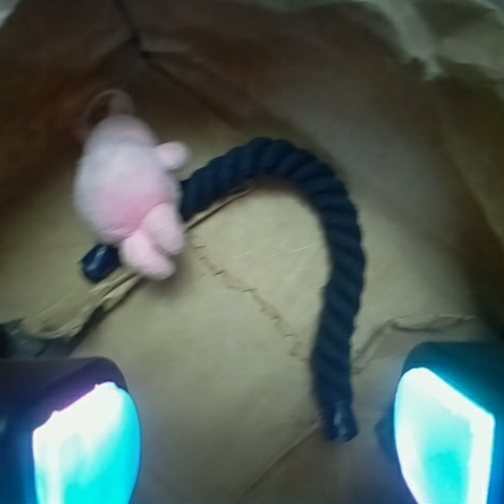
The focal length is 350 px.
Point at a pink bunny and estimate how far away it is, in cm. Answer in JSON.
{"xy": [127, 189], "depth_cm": 12.9}
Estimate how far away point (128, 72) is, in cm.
19.0
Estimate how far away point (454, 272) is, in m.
0.163
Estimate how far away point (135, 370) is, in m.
0.162
